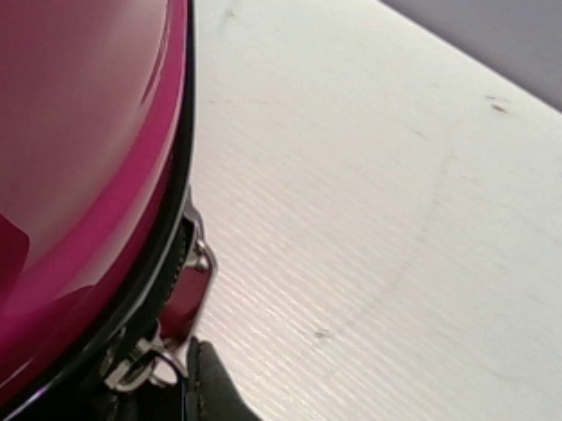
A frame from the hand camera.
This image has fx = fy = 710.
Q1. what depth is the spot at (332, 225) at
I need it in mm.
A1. ~284 mm

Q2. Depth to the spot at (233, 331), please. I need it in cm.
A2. ~24.5 cm

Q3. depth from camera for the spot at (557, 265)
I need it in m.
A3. ~0.302 m

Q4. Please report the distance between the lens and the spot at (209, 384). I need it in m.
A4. ~0.112 m

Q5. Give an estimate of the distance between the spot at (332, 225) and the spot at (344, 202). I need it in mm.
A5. ~14 mm

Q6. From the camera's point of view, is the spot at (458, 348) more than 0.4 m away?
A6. no

